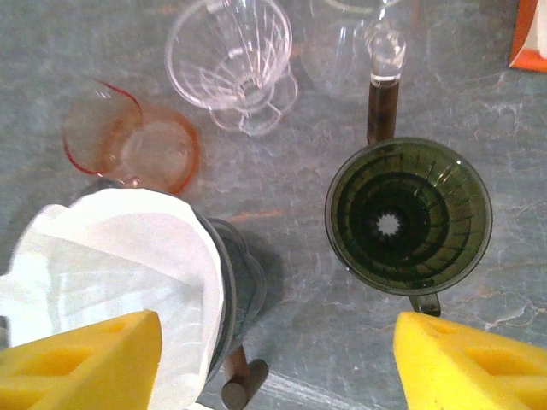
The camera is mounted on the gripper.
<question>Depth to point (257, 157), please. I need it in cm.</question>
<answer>33.4 cm</answer>
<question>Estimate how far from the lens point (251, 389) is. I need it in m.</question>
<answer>0.226 m</answer>
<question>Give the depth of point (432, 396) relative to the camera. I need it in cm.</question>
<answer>7.3 cm</answer>
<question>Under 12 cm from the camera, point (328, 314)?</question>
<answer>no</answer>
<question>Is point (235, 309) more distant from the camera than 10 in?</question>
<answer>no</answer>
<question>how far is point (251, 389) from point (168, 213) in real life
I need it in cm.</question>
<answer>14.8 cm</answer>
